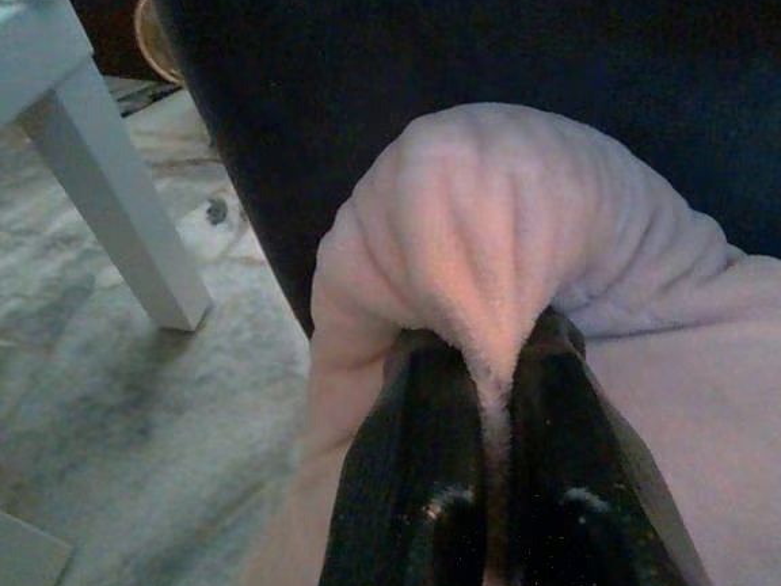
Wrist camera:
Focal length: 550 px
### Estimate the white stand leg at (76, 128)'s real width, not how big it looks in the image. Roughly is fine.
7 cm

### Give the depth of the white stand leg at (76, 128) relative to the camera. Roughly is fine.
44 cm

